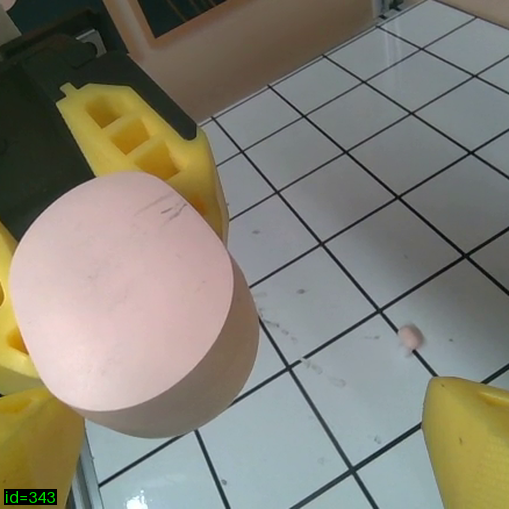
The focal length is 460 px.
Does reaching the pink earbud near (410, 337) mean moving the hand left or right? right
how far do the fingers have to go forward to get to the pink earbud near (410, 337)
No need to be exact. approx. 252 millimetres
